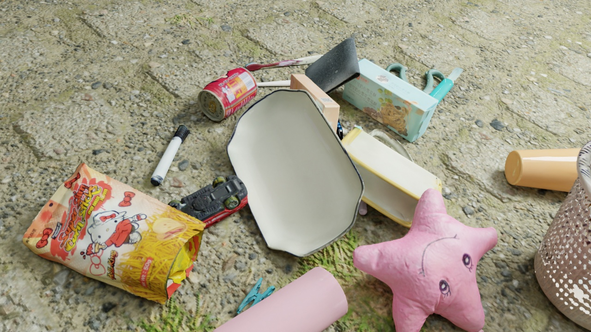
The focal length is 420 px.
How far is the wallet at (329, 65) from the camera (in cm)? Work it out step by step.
Endpoints: (305, 74), (354, 39)
Physical span ≈ 11.4 cm
Span in pixels = √((354 − 305)² + (74 − 39)²) = 60 px
Distance = focal length × physical span ÷ span in pixels = 420 × 11.4 ÷ 60 = 79.8 cm
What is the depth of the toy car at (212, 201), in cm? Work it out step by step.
Endpoints: (182, 211), (241, 180)
Physical span ≈ 9.3 cm
Span in pixels = √((241 − 182)² + (211 − 180)²) = 67 px
Distance = focal length × physical span ÷ span in pixels = 420 × 9.3 ÷ 67 = 58.3 cm
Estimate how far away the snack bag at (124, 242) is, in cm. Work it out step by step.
Endpoints: (44, 204), (188, 274)
Physical span ≈ 20.0 cm
Span in pixels = √((188 − 44)² + (274 − 204)²) = 160 px
Distance = focal length × physical span ÷ span in pixels = 420 × 20.0 ÷ 160 = 52.5 cm
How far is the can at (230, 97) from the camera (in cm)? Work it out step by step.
Endpoints: (202, 111), (253, 76)
Physical span ≈ 11.0 cm
Span in pixels = √((253 − 202)² + (111 − 76)²) = 62 px
Distance = focal length × physical span ÷ span in pixels = 420 × 11.0 ÷ 62 = 74.5 cm
